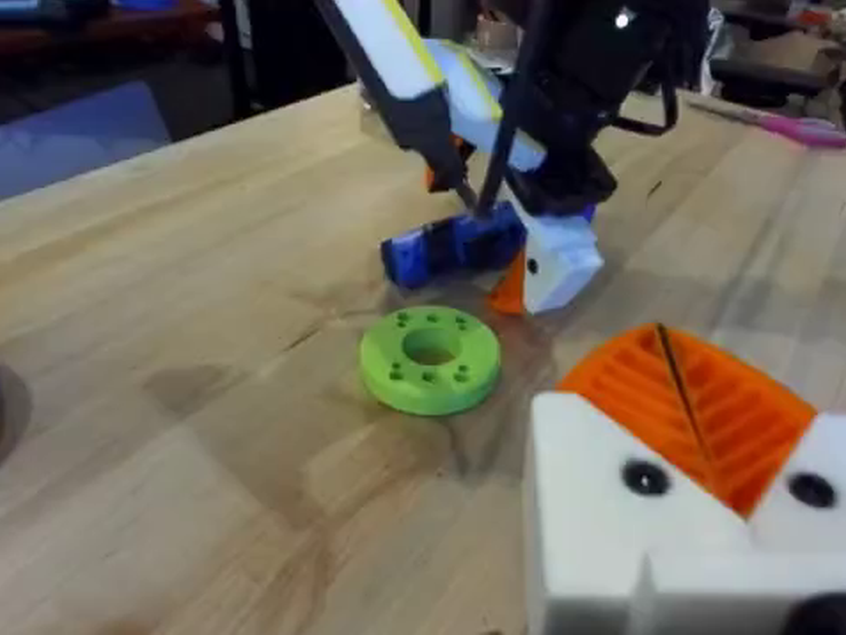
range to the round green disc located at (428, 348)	42.8 cm
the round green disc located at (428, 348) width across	8.5 cm
